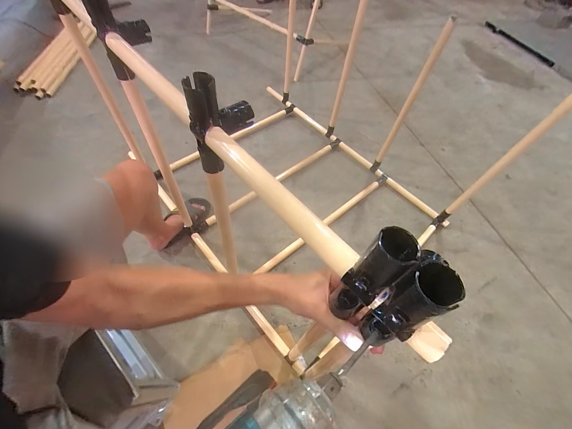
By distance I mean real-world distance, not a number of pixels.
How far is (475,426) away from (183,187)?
129.3 cm

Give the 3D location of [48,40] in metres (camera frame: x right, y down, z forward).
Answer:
(-1.319, -0.968, 1.435)

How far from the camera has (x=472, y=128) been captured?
156.1 centimetres

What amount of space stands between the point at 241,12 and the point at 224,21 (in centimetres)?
25.1

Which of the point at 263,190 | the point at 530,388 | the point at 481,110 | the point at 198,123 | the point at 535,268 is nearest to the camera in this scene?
the point at 263,190

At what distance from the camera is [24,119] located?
1.202 meters

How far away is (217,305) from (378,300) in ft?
0.685

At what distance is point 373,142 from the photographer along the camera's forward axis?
1.433 m

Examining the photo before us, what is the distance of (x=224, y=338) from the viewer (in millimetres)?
832

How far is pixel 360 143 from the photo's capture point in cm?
144.9

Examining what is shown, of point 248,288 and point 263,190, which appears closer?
point 263,190

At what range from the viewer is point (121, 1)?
5.774 ft

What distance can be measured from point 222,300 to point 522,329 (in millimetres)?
1113

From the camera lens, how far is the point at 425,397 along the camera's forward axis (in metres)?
0.774

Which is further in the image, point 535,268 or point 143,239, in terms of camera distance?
point 535,268

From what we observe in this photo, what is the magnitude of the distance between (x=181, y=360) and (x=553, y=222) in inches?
64.00

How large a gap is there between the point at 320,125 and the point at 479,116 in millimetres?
1065

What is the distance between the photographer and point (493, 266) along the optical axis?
3.417ft

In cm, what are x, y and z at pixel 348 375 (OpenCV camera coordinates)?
(19.9, 51.4, 82.2)

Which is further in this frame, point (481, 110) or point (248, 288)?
point (481, 110)

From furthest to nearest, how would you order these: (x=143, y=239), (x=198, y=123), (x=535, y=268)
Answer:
(x=535, y=268) > (x=143, y=239) > (x=198, y=123)

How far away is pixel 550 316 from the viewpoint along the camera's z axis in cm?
93.4

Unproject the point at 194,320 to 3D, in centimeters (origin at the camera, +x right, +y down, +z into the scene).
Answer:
(-31.0, 35.8, 87.1)
